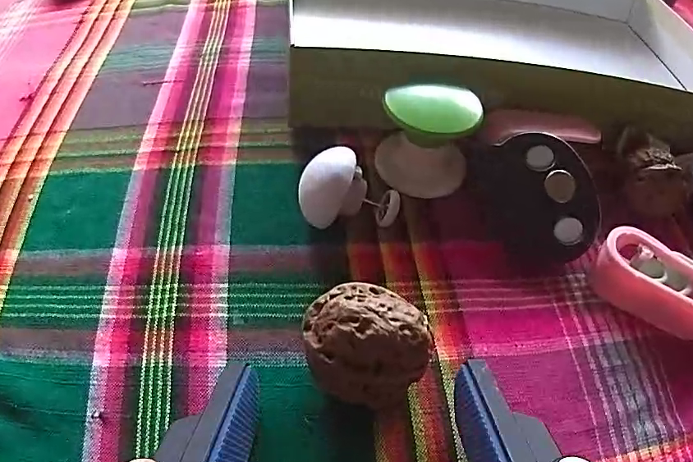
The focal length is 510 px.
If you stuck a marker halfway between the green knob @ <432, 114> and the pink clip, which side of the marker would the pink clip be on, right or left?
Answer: right
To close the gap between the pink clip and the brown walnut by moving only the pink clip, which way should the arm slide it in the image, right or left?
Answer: left
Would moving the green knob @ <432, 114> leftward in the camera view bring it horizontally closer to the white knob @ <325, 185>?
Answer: yes
